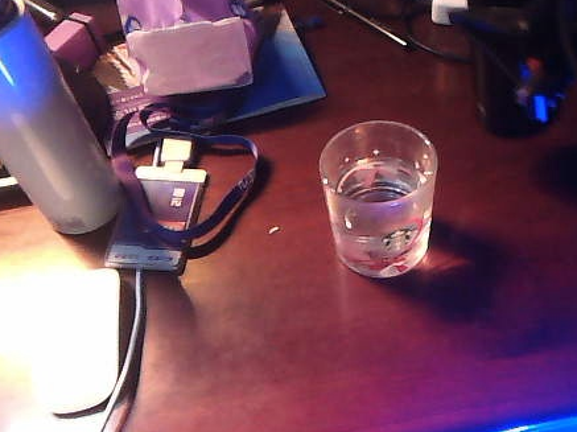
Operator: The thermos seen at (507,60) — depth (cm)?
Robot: 35.9 centimeters.
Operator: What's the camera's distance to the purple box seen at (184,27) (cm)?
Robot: 49.6 centimeters.
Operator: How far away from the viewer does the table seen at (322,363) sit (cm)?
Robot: 41.1 centimeters.
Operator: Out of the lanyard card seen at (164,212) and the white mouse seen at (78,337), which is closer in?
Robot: The white mouse.
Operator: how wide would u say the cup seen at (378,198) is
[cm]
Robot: 7.2 centimeters.
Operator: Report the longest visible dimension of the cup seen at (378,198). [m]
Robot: 0.115 meters.
